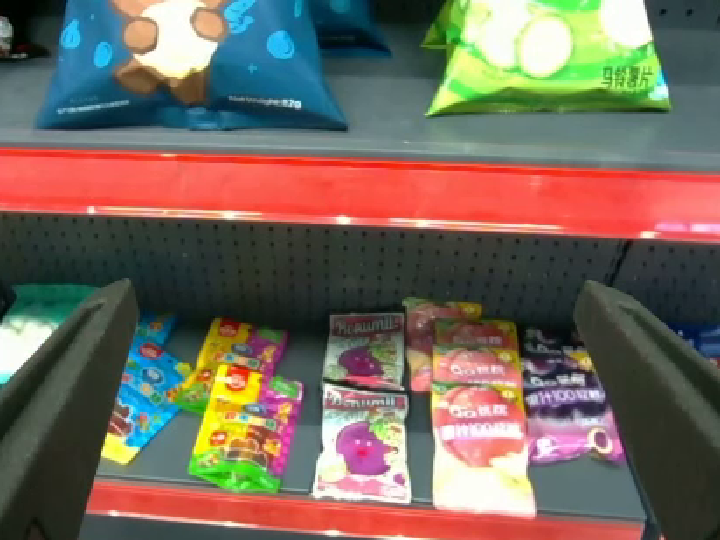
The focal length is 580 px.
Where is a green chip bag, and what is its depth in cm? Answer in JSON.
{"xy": [546, 55], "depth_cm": 38.7}
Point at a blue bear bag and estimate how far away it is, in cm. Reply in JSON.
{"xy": [191, 63], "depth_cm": 35.8}
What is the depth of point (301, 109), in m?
0.376
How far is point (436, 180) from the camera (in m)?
0.361
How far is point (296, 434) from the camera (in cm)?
71.5
